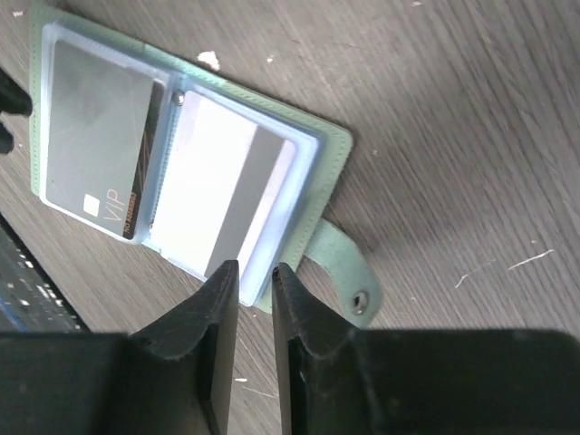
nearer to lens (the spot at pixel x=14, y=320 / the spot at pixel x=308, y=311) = spot at pixel x=308, y=311
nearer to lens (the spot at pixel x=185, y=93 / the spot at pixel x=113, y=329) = spot at pixel x=185, y=93
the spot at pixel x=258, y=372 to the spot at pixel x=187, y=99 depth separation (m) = 0.073
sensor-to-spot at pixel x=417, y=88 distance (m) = 0.146
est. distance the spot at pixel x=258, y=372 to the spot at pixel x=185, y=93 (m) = 0.164
